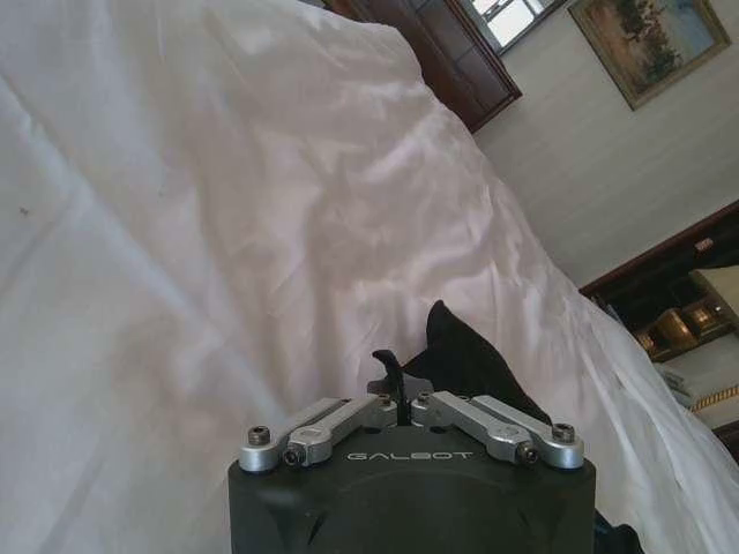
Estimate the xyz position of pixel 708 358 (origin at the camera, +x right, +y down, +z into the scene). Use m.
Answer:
(1.712, 0.387, 2.295)

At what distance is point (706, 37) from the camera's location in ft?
9.002

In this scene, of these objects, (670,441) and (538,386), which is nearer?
(538,386)

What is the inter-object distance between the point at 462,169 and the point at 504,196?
18.39 inches

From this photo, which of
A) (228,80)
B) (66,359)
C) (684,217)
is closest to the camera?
(66,359)

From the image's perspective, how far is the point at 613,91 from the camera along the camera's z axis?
2.962 metres

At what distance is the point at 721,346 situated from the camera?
2.300 metres

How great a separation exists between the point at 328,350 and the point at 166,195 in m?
0.115

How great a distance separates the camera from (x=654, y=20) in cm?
275.4

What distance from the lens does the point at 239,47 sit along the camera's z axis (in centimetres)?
34.2

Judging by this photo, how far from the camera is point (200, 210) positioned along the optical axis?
0.737 ft

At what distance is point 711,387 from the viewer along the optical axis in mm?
2145

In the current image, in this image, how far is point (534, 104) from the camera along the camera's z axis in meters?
3.084

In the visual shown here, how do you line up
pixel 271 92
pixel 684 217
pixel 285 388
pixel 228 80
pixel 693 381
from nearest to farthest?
pixel 285 388 < pixel 228 80 < pixel 271 92 < pixel 693 381 < pixel 684 217

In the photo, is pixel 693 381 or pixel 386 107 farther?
pixel 693 381

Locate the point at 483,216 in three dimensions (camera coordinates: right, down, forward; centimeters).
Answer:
(18.7, -11.0, 76.2)

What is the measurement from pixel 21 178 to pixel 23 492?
103 mm

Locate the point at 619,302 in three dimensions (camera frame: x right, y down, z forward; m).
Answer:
(1.857, 0.155, 3.394)

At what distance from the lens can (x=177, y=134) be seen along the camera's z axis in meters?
0.233

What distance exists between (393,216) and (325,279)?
200 millimetres

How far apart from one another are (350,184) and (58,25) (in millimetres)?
262

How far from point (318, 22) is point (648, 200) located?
332.0cm

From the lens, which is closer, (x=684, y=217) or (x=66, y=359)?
(x=66, y=359)
